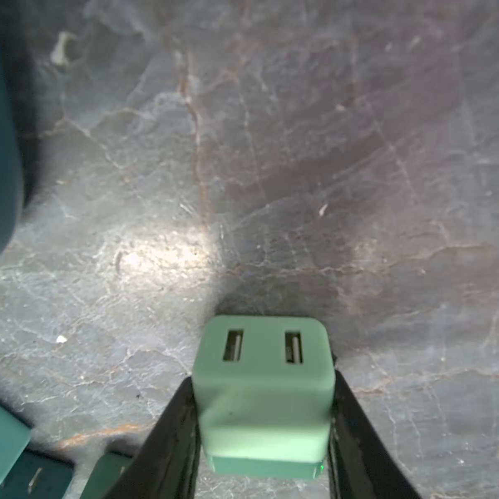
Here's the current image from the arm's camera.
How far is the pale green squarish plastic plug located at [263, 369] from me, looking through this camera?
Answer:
I'd say 75 millimetres.
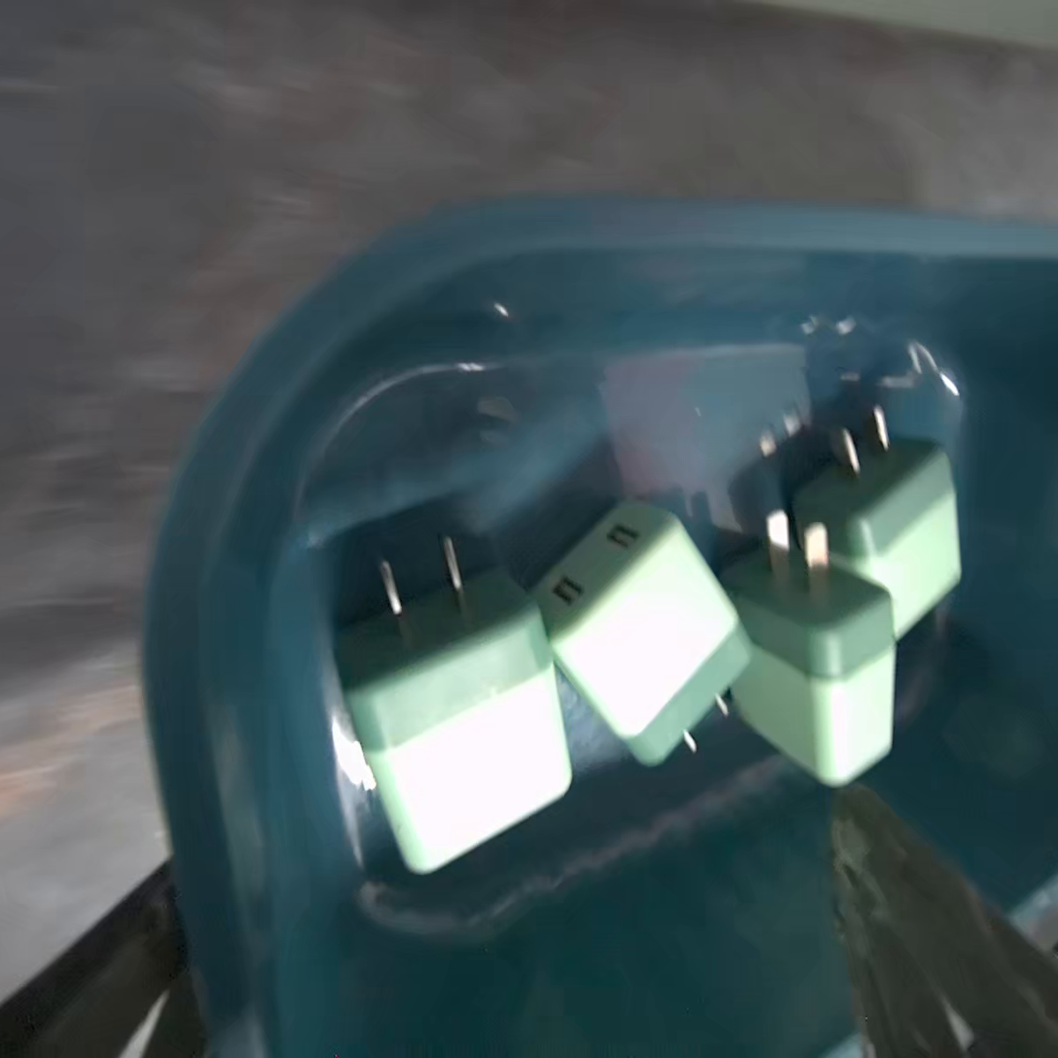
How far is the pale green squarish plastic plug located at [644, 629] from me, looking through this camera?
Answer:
I'd say 139 millimetres.
